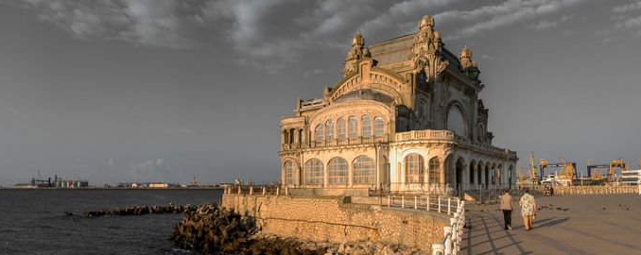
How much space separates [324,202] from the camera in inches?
1348

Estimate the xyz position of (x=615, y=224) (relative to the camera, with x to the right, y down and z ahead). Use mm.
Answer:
(13768, 4536, 23260)

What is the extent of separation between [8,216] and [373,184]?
60.3 meters

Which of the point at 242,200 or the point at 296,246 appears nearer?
the point at 296,246

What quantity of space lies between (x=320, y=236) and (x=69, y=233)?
31860mm

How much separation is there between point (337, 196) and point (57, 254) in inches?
922

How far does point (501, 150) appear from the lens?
60.0 m

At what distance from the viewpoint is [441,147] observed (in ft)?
148

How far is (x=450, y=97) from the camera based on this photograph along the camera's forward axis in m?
59.0

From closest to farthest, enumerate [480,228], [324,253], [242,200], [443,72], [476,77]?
[480,228] < [324,253] < [242,200] < [443,72] < [476,77]

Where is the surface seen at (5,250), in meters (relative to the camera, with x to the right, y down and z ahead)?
(-26.85, 10.53, 38.38)

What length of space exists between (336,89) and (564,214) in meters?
33.9

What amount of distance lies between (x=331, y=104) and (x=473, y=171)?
55.5 feet

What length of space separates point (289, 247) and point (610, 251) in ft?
68.3

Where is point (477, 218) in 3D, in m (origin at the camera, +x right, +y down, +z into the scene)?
(8.76, 5.10, 27.20)

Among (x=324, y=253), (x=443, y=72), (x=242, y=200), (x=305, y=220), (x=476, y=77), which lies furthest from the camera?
(x=476, y=77)

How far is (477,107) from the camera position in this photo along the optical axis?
2688 inches

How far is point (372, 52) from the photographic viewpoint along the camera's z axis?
63.8 m

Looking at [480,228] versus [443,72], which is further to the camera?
[443,72]

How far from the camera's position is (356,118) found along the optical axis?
51.3 m

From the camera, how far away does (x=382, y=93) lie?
176ft

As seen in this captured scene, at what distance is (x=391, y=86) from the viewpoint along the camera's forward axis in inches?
2108

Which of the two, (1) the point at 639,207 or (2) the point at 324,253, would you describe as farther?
(1) the point at 639,207
